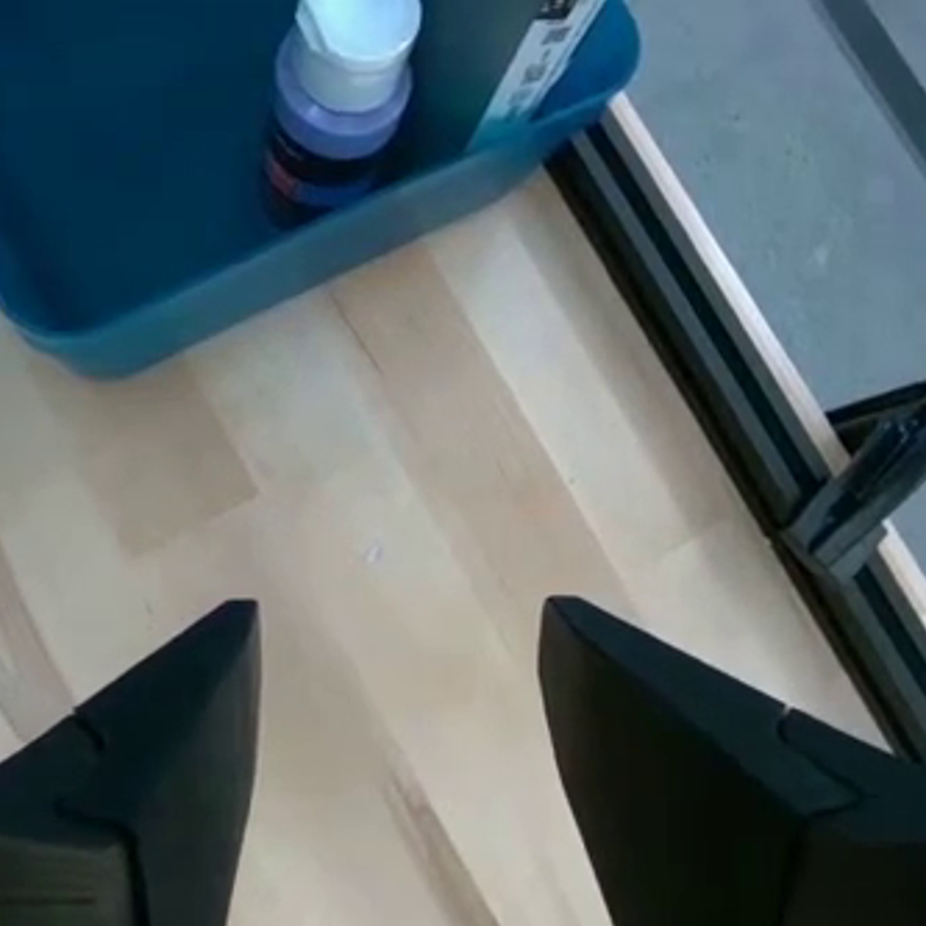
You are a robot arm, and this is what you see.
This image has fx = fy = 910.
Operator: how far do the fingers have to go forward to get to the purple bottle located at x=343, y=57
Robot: The purple bottle located at x=343, y=57: 11.9 centimeters.
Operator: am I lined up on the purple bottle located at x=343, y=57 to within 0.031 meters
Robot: no
